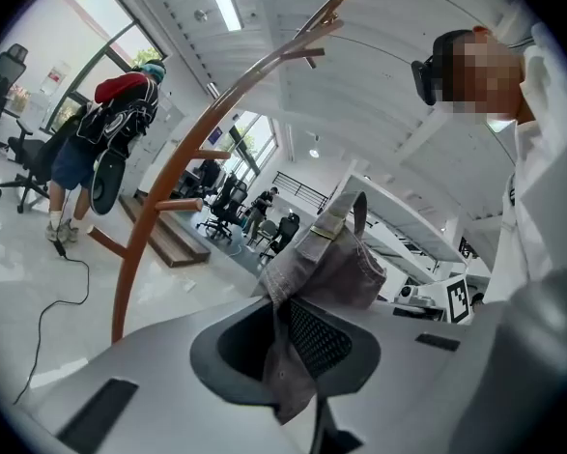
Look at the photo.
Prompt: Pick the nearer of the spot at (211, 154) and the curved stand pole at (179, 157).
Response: The curved stand pole at (179, 157).

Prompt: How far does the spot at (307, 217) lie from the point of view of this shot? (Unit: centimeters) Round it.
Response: I'd say 737 cm.

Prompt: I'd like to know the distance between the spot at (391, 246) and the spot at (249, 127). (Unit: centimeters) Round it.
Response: Best guess: 537 cm.

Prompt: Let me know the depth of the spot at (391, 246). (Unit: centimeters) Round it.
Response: Looks like 126 cm.

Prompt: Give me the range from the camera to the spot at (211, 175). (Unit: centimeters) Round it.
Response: Approximately 370 cm.

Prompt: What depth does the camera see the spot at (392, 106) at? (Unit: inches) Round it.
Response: I'd say 47 in.

